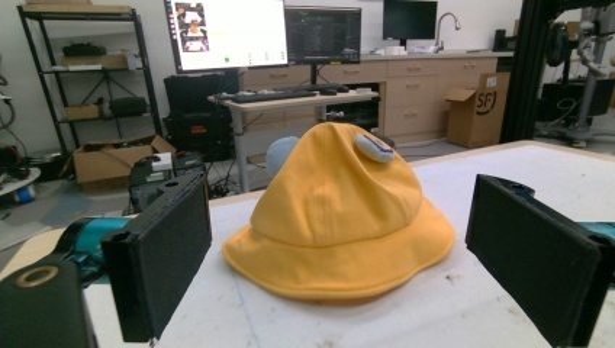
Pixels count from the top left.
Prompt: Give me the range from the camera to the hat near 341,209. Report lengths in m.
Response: 0.266 m, roughly.

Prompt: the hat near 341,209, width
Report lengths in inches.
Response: My estimate is 5.8 in.

